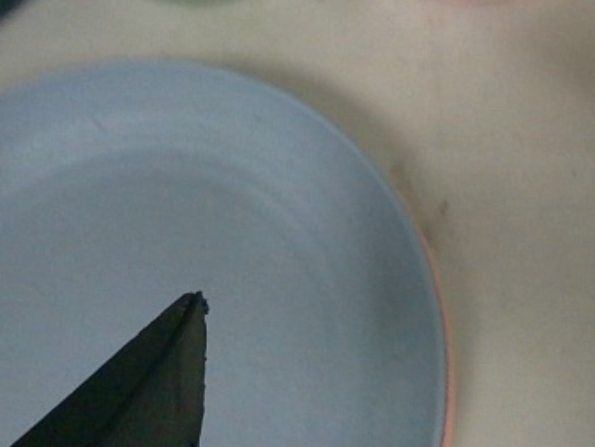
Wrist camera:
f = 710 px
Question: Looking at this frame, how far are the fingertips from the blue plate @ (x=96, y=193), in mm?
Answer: The gap is 222 mm.

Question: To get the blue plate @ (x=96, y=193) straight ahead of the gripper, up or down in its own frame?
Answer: Move down.

